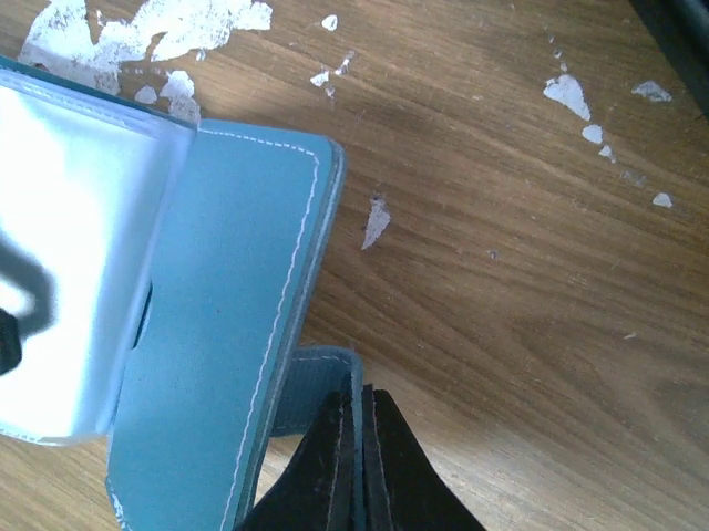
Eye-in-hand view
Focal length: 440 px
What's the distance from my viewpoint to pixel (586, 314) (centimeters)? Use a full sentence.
The distance between the lens and pixel (586, 314) is 11.0 cm.
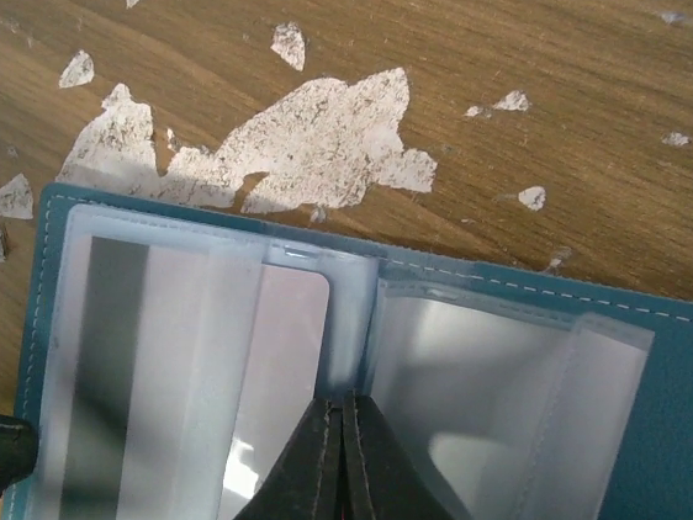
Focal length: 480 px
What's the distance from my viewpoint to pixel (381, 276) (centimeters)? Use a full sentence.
The distance between the lens and pixel (381, 276) is 9.1 cm.
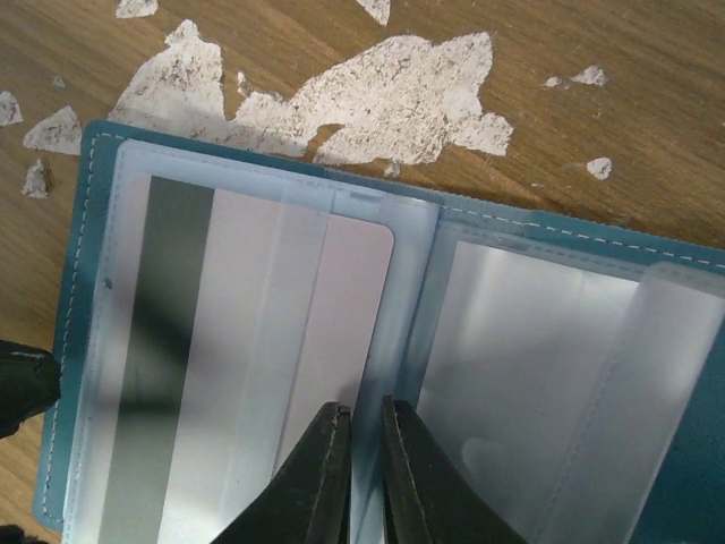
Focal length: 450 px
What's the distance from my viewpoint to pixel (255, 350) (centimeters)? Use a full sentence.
The distance between the lens and pixel (255, 350) is 9.1 cm.
